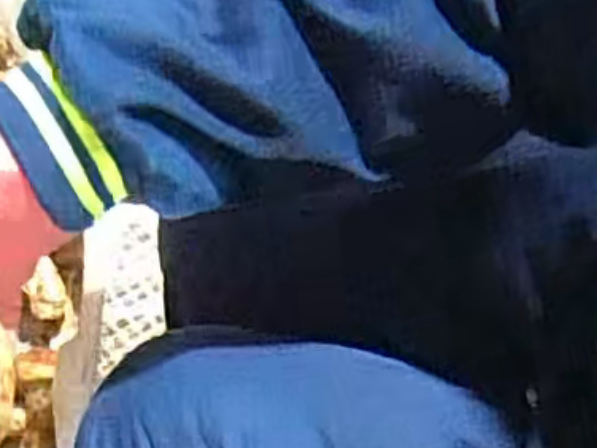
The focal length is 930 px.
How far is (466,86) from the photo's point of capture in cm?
38.6

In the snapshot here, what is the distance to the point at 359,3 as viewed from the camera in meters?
0.37

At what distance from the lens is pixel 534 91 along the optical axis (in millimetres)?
393

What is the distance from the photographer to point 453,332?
18.46 inches

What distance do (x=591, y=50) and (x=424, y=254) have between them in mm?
140

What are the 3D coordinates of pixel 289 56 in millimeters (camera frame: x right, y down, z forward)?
(-4, -64, 365)

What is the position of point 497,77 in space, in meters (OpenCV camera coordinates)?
(0.076, -0.056, 0.384)

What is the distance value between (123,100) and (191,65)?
30 mm

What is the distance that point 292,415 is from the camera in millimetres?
426

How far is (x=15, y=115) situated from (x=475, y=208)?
9.03 inches

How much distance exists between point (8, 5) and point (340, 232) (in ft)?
1.03

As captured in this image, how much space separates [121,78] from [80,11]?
0.03 meters

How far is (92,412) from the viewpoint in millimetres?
434

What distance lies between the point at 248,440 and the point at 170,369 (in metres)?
0.05

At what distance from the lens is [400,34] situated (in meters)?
0.37

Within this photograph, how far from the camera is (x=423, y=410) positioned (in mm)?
435

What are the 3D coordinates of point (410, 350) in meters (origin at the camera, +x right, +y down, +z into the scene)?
(0.055, 0.064, 0.476)

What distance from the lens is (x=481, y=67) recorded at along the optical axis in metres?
0.38
